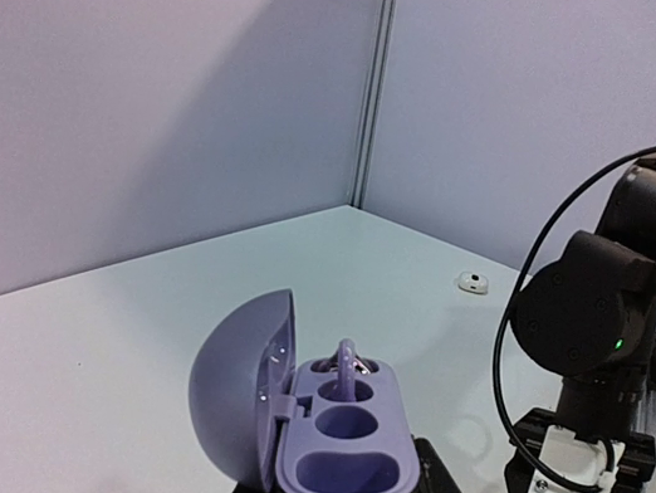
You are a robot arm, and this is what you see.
Input: distance camera the surface at (471, 298)
Options: 67.7 cm | 273.9 cm | 550.9 cm | 136.2 cm
Output: 67.7 cm
Input: Work out how far the surface at (608, 122) is from the surface at (634, 311).
Options: 69.2 cm | 132.1 cm
Output: 69.2 cm
Input: Tell me how far into the scene the surface at (530, 3) sits, measured from the camera.
Options: 40.9 cm | 71.1 cm | 123.7 cm
Output: 71.1 cm
Input: What depth does the camera see the surface at (143, 351) at?
Options: 44.9 cm | 72.1 cm | 17.4 cm | 27.9 cm
Output: 44.9 cm
